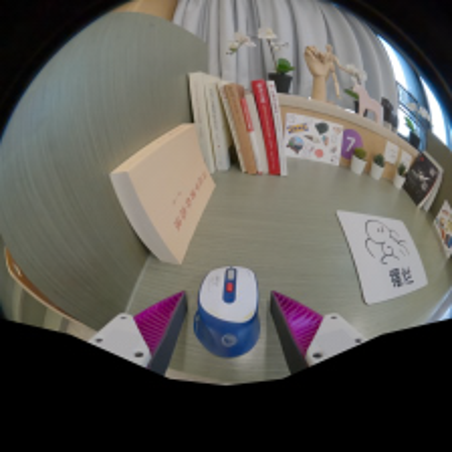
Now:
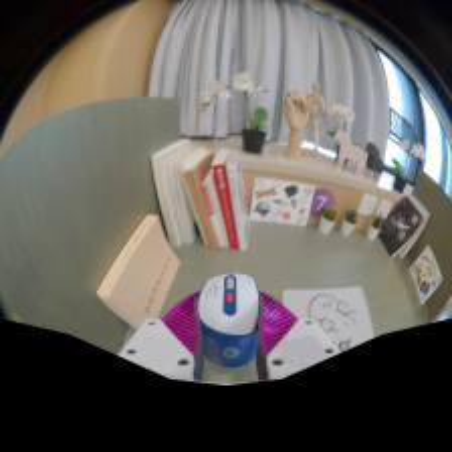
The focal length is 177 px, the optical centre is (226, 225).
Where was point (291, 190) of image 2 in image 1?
[322, 128]
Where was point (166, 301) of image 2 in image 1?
[201, 222]
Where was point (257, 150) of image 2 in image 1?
[285, 90]
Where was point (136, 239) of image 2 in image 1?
[171, 134]
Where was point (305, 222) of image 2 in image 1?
[338, 162]
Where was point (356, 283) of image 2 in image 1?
[397, 218]
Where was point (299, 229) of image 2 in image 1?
[333, 167]
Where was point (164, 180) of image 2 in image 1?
[200, 95]
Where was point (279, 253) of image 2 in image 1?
[321, 181]
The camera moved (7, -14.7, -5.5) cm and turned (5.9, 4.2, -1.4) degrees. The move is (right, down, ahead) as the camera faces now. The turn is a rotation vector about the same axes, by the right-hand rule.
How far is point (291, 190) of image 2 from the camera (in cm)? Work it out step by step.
Match in image 1: (322, 128)
Lens distortion: too large to triangulate
Depth by eye ~ 55.0 cm
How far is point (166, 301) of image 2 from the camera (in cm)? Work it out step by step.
Match in image 1: (201, 222)
Lens distortion: too large to triangulate
Depth by eye ~ 35.6 cm
